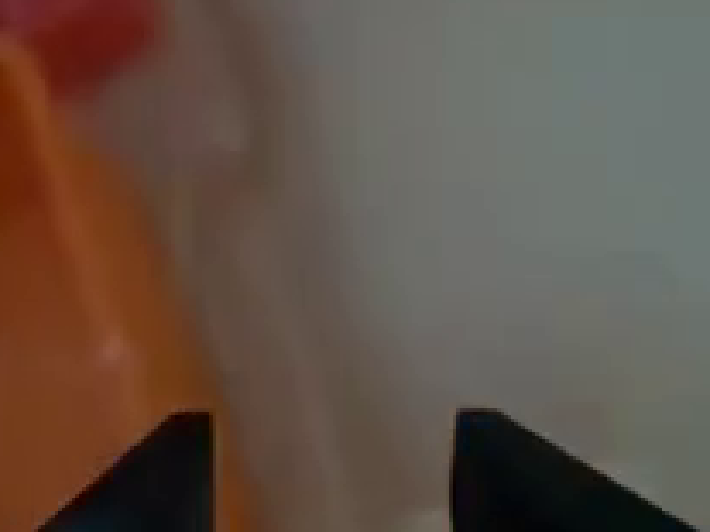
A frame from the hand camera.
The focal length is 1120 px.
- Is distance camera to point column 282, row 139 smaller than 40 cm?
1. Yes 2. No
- 1.
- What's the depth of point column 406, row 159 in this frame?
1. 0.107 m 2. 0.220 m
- 2.
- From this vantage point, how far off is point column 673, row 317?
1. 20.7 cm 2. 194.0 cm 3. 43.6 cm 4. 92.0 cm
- 1.
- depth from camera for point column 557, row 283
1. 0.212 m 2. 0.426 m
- 1.
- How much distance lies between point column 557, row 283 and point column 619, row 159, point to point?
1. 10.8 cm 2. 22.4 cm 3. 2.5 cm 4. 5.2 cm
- 3.
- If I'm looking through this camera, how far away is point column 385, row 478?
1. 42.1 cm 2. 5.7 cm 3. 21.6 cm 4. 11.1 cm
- 3.
